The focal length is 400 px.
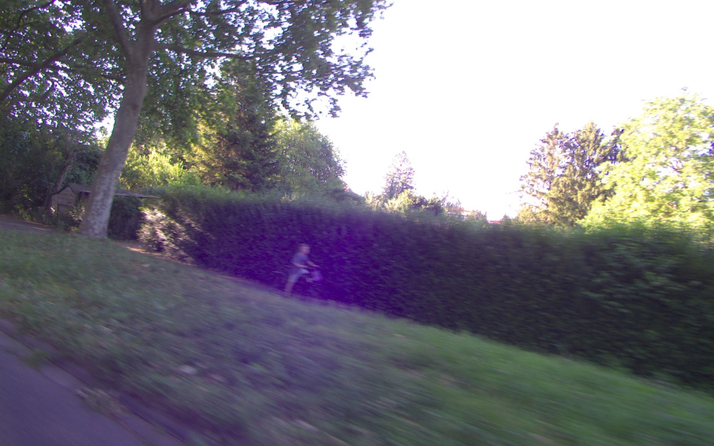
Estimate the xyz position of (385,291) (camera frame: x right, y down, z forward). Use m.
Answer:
(0.77, 1.77, 10.72)

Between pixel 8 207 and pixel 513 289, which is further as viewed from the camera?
pixel 8 207

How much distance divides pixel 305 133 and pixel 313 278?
670cm

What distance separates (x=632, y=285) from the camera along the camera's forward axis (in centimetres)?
814

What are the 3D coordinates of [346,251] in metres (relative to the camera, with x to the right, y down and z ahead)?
(-0.31, 0.77, 11.31)

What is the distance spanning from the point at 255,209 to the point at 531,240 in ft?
29.2

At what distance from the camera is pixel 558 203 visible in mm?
53655

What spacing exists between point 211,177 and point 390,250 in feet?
96.7

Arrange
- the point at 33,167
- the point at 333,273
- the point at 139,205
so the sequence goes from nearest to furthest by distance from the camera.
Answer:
the point at 333,273 < the point at 139,205 < the point at 33,167

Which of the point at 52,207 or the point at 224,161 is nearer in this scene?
the point at 52,207

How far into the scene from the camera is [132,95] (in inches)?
440

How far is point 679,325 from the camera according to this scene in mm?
7710

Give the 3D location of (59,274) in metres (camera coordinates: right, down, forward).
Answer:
(-4.46, 0.74, 5.88)

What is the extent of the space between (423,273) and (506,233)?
2.22m

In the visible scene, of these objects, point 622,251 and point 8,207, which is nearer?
point 622,251

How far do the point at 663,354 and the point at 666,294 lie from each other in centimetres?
111

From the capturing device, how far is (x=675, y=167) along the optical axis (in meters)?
35.1

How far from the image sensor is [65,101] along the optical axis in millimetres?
25217

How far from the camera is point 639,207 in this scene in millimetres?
33578

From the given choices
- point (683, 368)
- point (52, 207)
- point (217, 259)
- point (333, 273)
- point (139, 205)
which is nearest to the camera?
point (683, 368)

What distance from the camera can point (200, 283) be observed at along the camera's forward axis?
791cm

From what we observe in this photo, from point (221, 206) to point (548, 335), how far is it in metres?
11.5

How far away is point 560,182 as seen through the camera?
177ft
